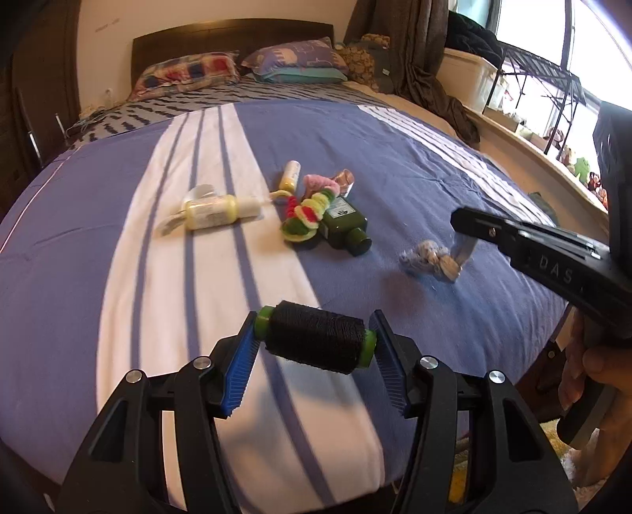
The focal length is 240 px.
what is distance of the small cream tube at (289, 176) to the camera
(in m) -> 0.301 m from the camera.
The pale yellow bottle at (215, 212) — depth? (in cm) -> Approximately 23.0 cm.
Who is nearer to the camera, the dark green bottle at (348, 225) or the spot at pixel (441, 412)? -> The spot at pixel (441, 412) is in front.
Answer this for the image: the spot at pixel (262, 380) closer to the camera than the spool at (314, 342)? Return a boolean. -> false
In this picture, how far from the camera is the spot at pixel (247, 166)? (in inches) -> 13.5 in or so.
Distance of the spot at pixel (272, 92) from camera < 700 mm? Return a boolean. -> false
